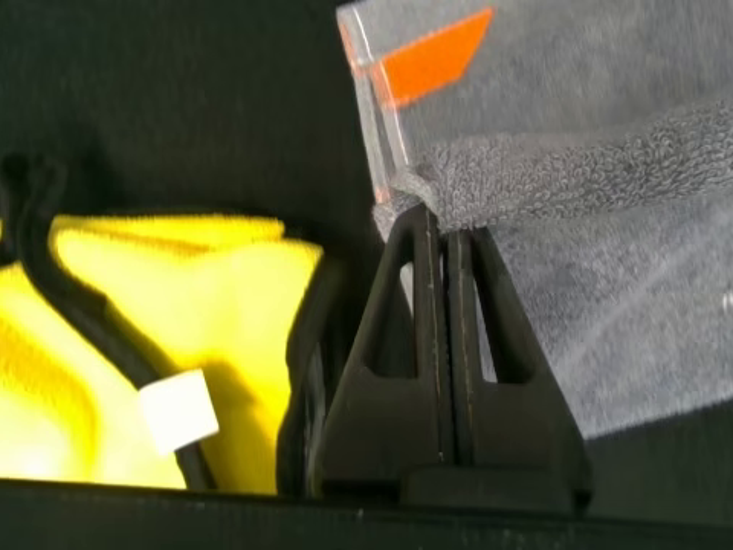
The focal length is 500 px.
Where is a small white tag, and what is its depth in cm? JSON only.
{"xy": [174, 397], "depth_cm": 17.3}
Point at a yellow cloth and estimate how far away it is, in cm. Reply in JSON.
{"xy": [202, 277], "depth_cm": 17.3}
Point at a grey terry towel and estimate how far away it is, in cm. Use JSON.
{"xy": [691, 223], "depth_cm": 19.0}
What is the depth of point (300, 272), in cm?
16.9
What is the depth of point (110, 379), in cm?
17.8
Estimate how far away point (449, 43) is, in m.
0.179
